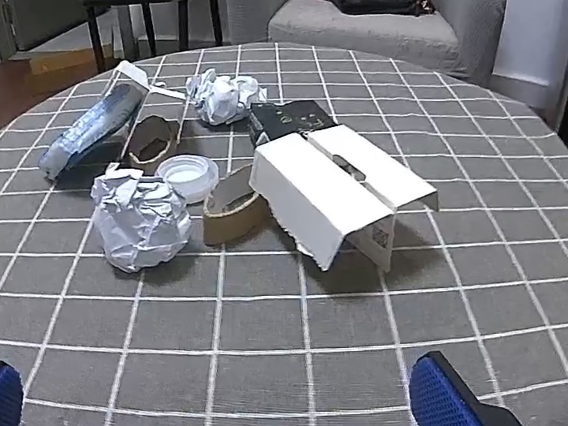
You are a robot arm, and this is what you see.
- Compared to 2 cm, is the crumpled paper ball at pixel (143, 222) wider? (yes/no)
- Yes.
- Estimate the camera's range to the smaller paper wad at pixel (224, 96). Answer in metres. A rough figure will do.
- 0.35 m.
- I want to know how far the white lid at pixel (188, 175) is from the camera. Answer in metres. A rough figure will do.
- 0.29 m.
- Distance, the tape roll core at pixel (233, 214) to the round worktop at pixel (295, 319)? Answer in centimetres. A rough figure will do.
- 7 cm.
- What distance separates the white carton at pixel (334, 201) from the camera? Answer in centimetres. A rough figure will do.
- 22 cm.
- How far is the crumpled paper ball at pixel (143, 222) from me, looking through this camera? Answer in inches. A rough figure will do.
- 9 in.
